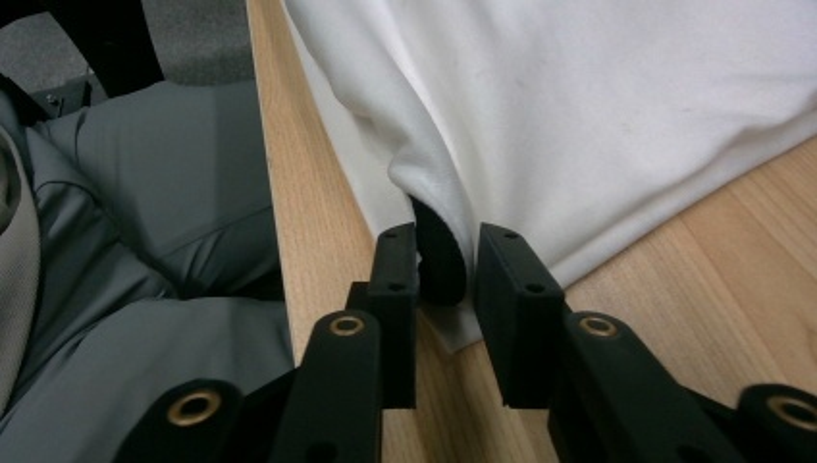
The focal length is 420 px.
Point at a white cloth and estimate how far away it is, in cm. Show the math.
Location: (557, 116)
Opposite edges: (334, 142), (796, 142)
Size in the image = 796 − 334 = 462 px
True size ≈ 15.0 cm
Depth = focal length × true size / size in the image = 420 × 15.0 / 462 = 13.6 cm
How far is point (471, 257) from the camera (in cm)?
9.5
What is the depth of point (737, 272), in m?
0.113
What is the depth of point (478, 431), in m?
0.097
